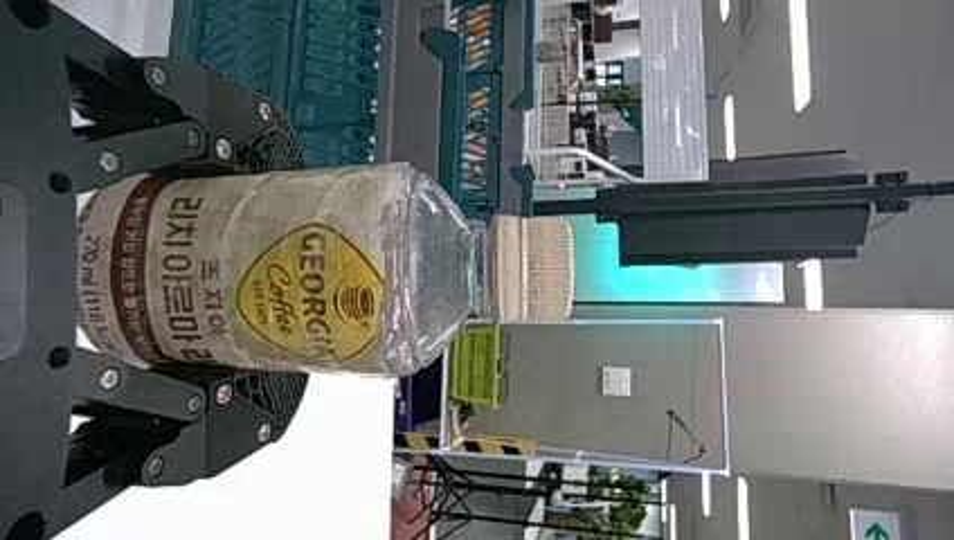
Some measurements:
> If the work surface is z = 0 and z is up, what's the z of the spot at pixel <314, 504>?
~0.000 m
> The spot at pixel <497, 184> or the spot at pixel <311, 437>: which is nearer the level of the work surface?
The spot at pixel <311, 437>
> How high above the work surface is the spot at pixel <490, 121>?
~0.176 m
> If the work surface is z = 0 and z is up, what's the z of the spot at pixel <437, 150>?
~0.222 m
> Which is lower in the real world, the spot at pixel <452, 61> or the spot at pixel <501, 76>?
The spot at pixel <501, 76>
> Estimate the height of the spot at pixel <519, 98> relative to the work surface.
~0.213 m
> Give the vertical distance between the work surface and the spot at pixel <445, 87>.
~0.222 m
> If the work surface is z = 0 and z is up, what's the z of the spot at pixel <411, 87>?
~0.200 m
